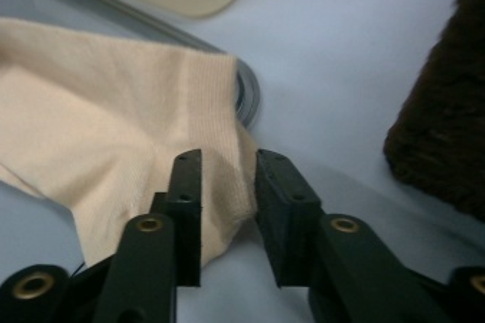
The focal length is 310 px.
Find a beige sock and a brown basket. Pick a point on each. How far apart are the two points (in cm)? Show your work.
Beige sock: pixel (78, 114), depth ≈ 13.5 cm
Brown basket: pixel (445, 150), depth ≈ 9.0 cm
Difference in the image plane ≈ 12.6 cm
Depth difference = 13.5 − 9.0 = 4.5 cm
Straight-line distance = √(difference in the image plane² + depth difference²) = √(12.6² + 4.5²) = 13.4 cm
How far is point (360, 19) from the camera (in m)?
0.15
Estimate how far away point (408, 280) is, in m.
0.05
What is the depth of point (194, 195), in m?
0.07
